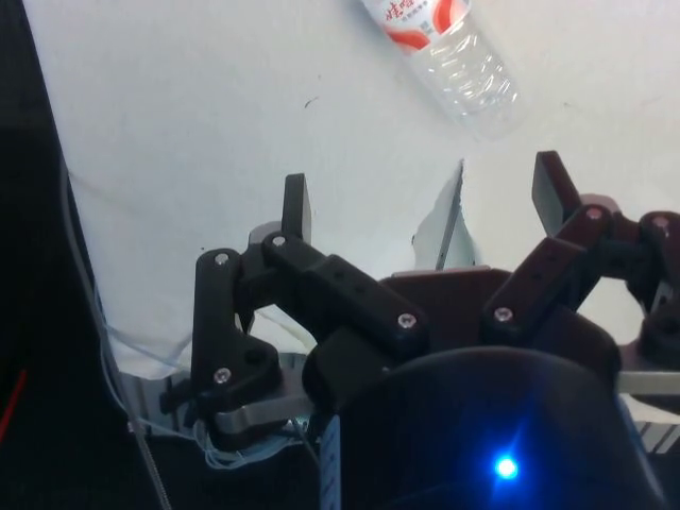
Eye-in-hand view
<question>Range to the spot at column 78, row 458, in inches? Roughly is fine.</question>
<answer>38 inches</answer>
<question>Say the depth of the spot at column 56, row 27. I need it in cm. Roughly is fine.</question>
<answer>53 centimetres</answer>
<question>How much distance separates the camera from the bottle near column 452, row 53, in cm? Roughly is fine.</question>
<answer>48 centimetres</answer>
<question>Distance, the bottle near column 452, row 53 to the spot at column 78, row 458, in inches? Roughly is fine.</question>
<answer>32 inches</answer>
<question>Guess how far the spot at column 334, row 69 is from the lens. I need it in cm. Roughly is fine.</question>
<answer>55 centimetres</answer>
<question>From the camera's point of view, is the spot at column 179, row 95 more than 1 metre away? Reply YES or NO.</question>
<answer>NO</answer>
